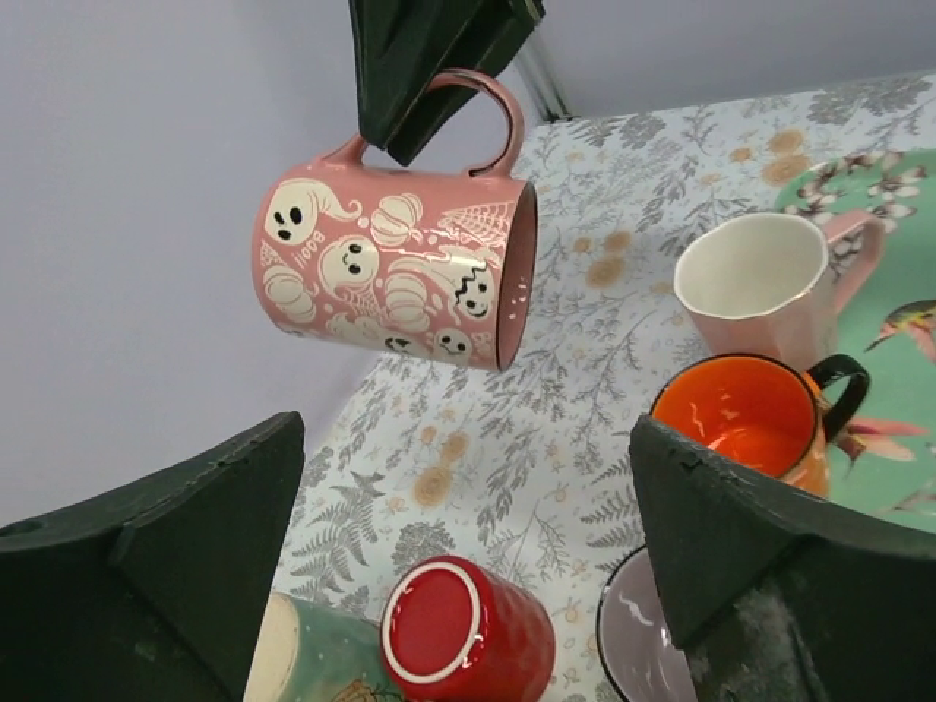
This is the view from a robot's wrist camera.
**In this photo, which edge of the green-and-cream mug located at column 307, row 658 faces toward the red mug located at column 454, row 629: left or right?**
right

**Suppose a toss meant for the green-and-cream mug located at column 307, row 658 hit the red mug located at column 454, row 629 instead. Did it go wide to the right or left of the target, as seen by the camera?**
right

